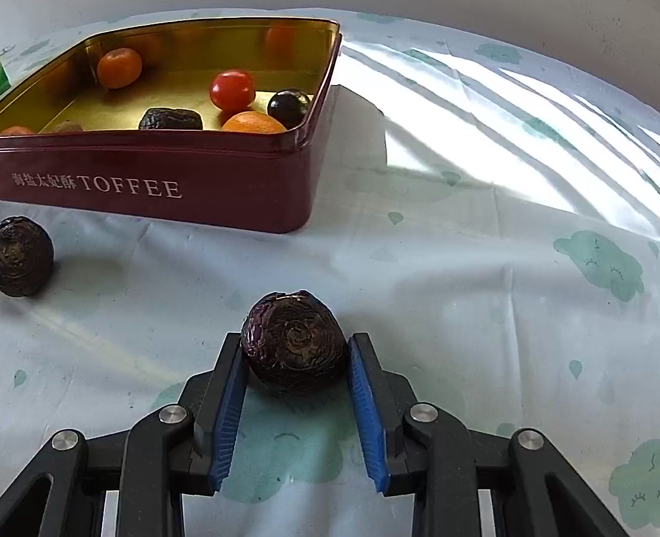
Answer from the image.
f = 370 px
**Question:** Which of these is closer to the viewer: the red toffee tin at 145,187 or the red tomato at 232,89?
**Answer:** the red toffee tin

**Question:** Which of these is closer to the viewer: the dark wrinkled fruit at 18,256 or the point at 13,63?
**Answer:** the dark wrinkled fruit at 18,256

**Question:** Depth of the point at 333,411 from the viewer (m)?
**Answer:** 0.118 m

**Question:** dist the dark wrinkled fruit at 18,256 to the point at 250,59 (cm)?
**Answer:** 23.2 cm

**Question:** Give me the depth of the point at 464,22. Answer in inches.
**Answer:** 18.3 in

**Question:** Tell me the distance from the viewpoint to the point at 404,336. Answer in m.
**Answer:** 0.137 m

